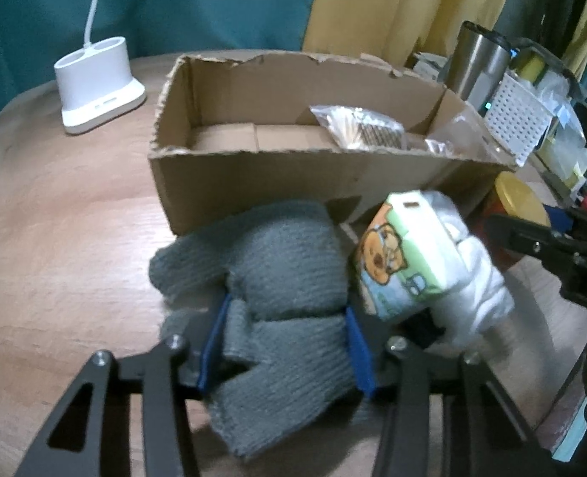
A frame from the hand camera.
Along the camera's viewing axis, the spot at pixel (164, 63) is 29.2 centimeters out.
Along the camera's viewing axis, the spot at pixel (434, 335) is 10.7 centimeters out.
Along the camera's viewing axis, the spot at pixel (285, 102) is 19.5 centimeters out.
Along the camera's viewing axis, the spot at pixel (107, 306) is 11.3 centimeters out.
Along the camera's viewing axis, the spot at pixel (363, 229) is 16.3 centimeters out.
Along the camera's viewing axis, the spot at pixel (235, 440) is 6.5 centimeters out.
